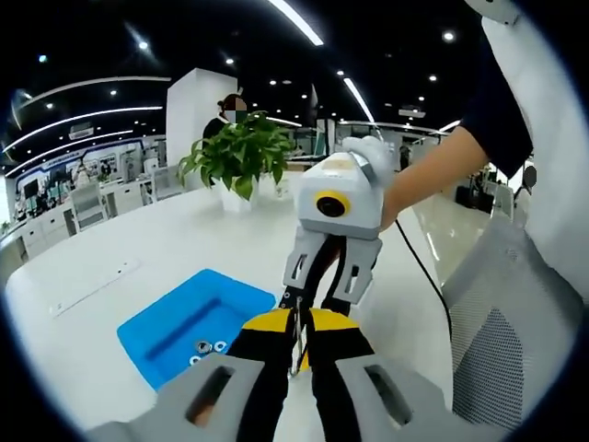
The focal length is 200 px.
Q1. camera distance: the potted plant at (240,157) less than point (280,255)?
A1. no

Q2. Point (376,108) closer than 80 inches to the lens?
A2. no

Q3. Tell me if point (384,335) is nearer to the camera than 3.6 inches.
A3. no

